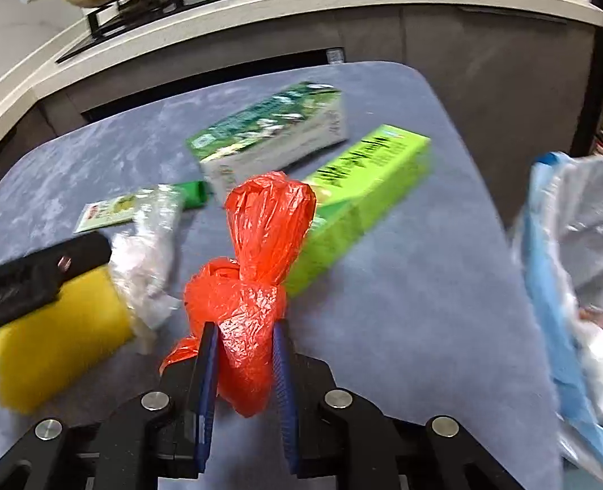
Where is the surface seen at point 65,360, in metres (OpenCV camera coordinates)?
(-0.144, 0.073, 0.173)

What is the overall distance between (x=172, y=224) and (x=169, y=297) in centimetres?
4.9

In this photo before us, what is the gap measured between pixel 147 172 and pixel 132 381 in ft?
0.71

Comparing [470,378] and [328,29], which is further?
[328,29]

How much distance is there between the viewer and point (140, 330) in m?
0.20

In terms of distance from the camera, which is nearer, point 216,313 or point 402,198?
point 216,313

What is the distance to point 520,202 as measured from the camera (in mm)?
892

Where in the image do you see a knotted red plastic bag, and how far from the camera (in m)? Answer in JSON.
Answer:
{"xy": [256, 263], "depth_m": 0.134}

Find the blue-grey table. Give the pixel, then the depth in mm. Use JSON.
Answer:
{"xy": [403, 320], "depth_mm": 184}

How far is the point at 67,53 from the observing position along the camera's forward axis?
623mm

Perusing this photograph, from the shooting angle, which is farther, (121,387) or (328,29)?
(328,29)

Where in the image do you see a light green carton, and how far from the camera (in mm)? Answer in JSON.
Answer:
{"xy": [364, 201], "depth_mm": 210}

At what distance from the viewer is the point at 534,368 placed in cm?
15.1

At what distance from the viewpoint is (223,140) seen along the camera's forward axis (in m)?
0.23

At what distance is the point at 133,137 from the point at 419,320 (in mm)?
375

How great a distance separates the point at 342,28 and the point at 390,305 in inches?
22.01

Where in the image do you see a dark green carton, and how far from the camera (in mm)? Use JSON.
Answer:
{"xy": [273, 132], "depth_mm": 241}

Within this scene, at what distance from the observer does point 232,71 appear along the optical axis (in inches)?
24.24

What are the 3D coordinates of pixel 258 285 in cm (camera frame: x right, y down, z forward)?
(-1.6, 1.5, 12.9)

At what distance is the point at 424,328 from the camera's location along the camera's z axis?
179 mm

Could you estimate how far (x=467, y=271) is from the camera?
0.20 metres
